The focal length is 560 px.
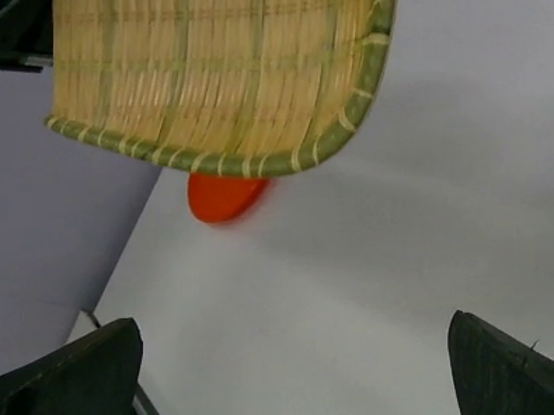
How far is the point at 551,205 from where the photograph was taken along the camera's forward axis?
0.341m

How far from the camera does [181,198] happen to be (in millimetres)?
721

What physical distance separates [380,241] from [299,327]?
104 mm

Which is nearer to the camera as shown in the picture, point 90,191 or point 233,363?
point 233,363

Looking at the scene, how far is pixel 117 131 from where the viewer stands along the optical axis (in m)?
0.308

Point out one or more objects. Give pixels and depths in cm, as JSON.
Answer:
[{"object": "woven plate", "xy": [226, 42], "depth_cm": 28.5}, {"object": "orange-red plate", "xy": [226, 196], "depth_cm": 62.4}]

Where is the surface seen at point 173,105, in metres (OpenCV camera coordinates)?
(-0.053, -0.052, 0.296)

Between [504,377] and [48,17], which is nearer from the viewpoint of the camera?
[504,377]

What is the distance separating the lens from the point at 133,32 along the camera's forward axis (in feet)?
1.015

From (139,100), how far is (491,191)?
23.8cm

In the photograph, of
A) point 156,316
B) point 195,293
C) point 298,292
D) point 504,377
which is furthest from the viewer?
point 156,316

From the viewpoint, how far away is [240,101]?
0.279 m

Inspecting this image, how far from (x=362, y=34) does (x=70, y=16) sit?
178 millimetres

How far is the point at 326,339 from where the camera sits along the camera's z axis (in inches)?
17.41

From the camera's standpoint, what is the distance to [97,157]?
2.503 ft

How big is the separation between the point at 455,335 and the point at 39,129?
26.97 inches

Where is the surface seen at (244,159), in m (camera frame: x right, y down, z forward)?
(-0.014, -0.022, 0.260)

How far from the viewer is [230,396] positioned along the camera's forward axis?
505 millimetres
